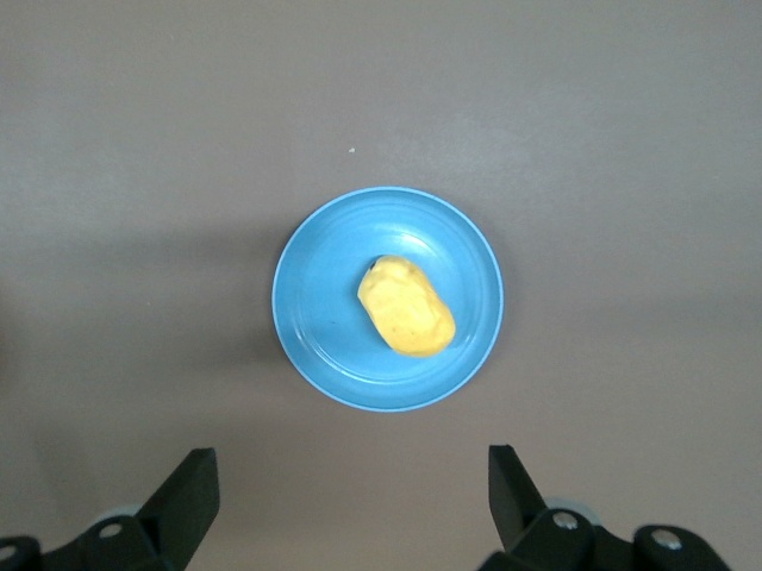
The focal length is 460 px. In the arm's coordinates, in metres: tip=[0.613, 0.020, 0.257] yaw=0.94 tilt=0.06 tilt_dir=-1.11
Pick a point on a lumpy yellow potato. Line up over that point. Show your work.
Lumpy yellow potato: at (408, 314)
Spot straight below the gripper: (375, 318)
Gap right in the image: about 0.026 m
Gap up in the image: about 0.004 m
Image right, in the arm's axes = (cos(yaw), sin(yaw)) = (cos(0.94), sin(0.94)) = (0.590, 0.808)
Image up, in the arm's axes = (-sin(yaw), cos(yaw)) = (-0.808, 0.590)
Move = gap right * image right + gap up * image up = 0.026 * (0.590, 0.808) + 0.004 * (-0.808, 0.590) = (0.012, 0.023) m
Target = tip + move = (0.613, 0.020) + (0.012, 0.023) = (0.625, 0.043) m
Distance to move = sqrt(0.012^2 + 0.023^2) = 0.026 m
Lined up before moving (within 0.02 m)? 0.026 >= 0.02, so no
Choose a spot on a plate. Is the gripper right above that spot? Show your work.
Plate: at (331, 342)
Spot straight below the gripper: (375, 318)
Gap right in the image: about -0.042 m
Gap up in the image: about -0.033 m
Image right, in the arm's axes = (cos(yaw), sin(yaw)) = (cos(0.94), sin(0.94)) = (0.590, 0.808)
Image up, in the arm's axes = (-sin(yaw), cos(yaw)) = (-0.808, 0.590)
Move = gap right * image right + gap up * image up = -0.042 * (0.590, 0.808) + (-0.033) * (-0.808, 0.590) = (0.002, -0.053) m
Target = tip + move = (0.613, 0.020) + (0.002, -0.053) = (0.615, -0.033) m
Distance to move = sqrt(0.002^2 + (-0.053)^2) = 0.053 m
Lined up (within 0.02 m)? 0.053 >= 0.02, so no
